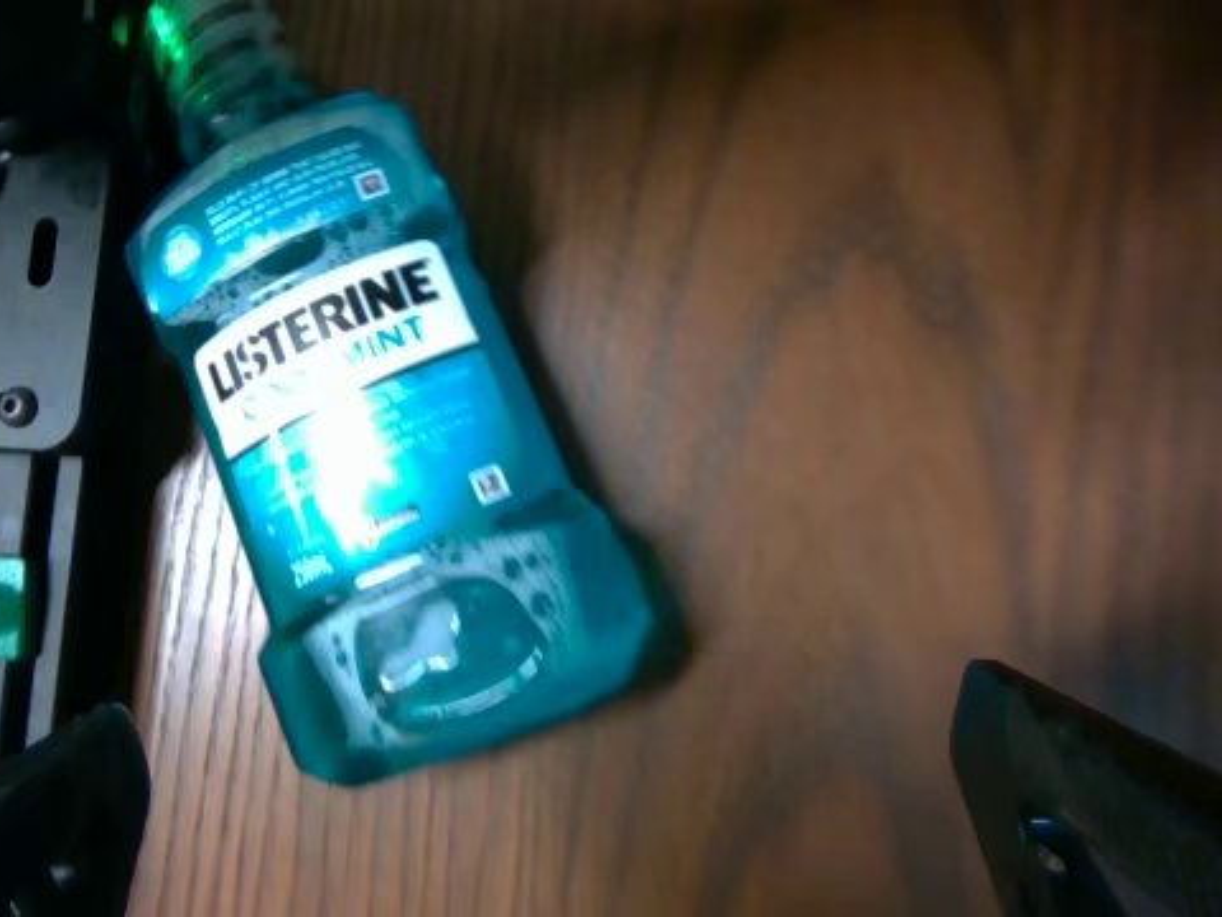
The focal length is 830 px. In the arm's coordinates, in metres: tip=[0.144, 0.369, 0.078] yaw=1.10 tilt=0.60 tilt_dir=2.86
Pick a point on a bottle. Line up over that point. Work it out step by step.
Bottle: at (464, 615)
Spot straight below the gripper: (562, 693)
Error right in the picture ≈ -0.018 m
Error up in the picture ≈ 0.015 m
Picture right, in the arm's axes = (cos(yaw), sin(yaw)) = (cos(1.10), sin(1.10)) = (0.454, 0.891)
Picture up, in the arm's axes = (-sin(yaw), cos(yaw)) = (-0.891, 0.454)
Move = error right × picture right + error up × picture up = -0.018 × (0.454, 0.891) + 0.015 × (-0.891, 0.454) = (-0.022, -0.009) m
New position = tip + move = (0.144, 0.369) + (-0.022, -0.009) = (0.122, 0.360) m
Distance to move = √((-0.022)² + (-0.009)²) = 0.024 m
Lined up before the move (within 0.02 m)? 0.024 ≥ 0.02, so no
